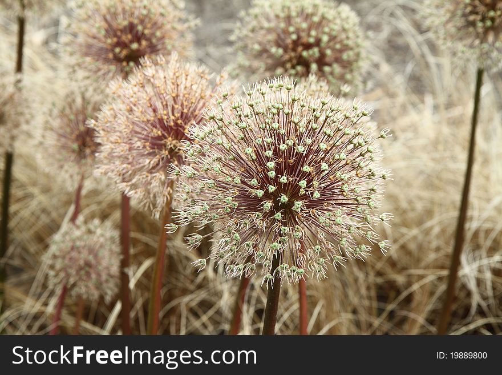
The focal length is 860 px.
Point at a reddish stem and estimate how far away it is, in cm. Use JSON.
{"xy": [159, 269], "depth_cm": 57.2}
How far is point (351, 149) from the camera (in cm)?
53.1
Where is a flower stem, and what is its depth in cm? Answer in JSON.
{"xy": [462, 217], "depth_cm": 75.4}
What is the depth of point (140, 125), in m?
0.589
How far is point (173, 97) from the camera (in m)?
0.582
